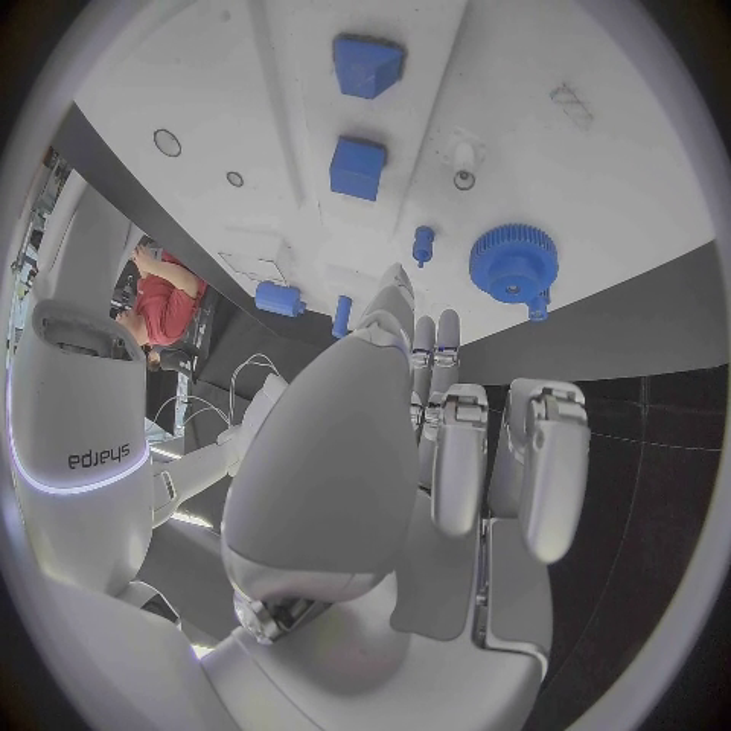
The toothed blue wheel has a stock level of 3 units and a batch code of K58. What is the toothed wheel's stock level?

Its stock level is 3 units.

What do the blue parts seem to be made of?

They seem to be made of plastic.

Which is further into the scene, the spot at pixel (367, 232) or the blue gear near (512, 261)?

The spot at pixel (367, 232)

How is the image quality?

Slightly soft, with fisheye distortion

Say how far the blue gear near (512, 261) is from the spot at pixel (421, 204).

Around 6.3 cm

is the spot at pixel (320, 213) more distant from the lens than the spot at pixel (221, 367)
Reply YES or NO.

NO

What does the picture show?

A robotic hand reaches toward a white surface holding several blue parts, with a person in red in the background.

